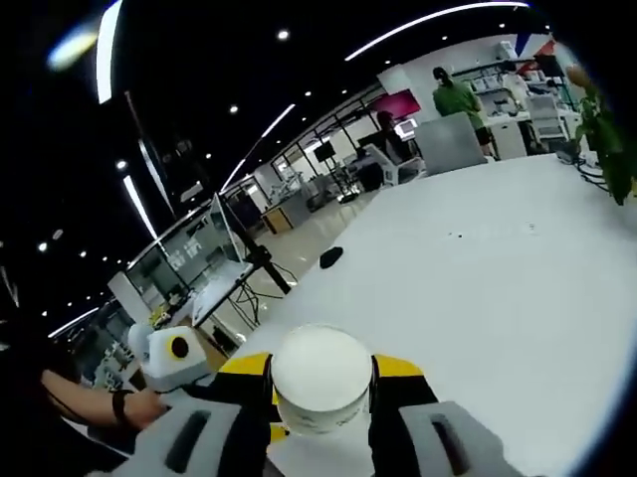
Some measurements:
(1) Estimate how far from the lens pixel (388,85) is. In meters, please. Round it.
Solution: 3.1 m
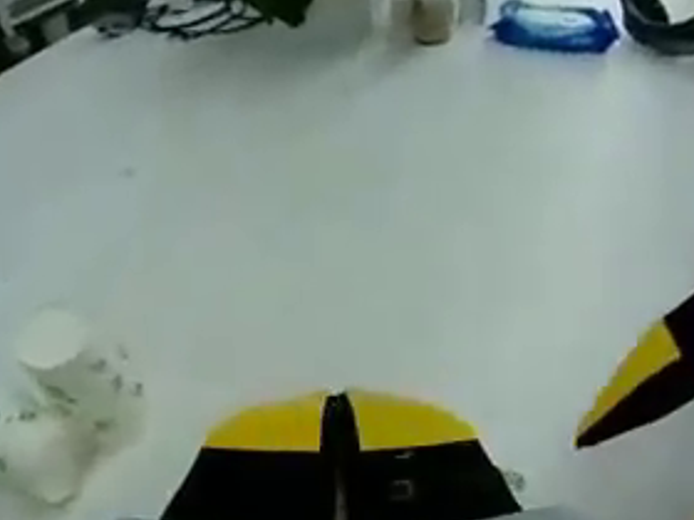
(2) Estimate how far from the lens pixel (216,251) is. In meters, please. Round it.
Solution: 0.4 m
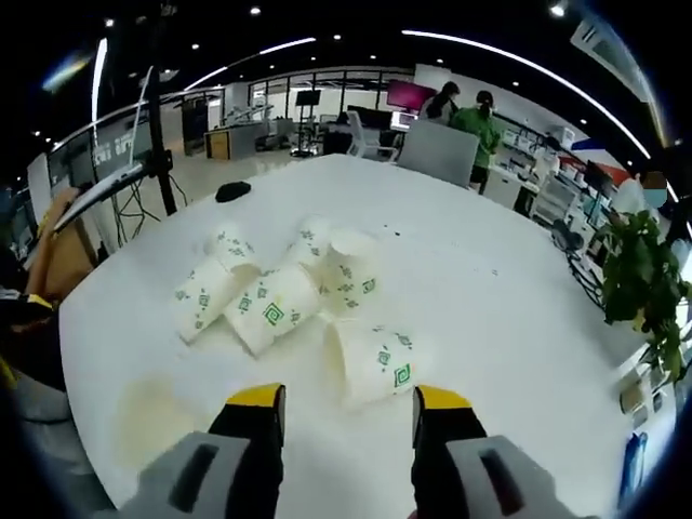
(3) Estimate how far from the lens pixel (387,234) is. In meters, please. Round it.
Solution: 0.4 m
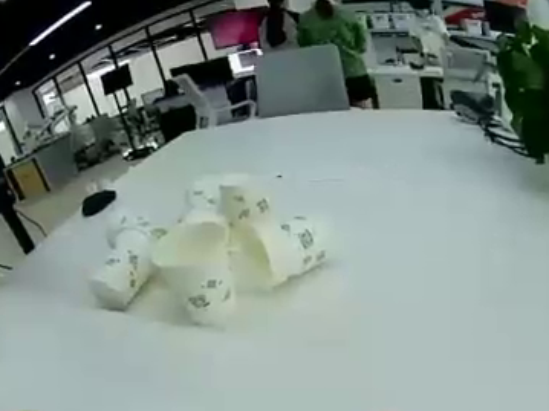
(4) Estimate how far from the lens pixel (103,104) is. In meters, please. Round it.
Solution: 5.0 m
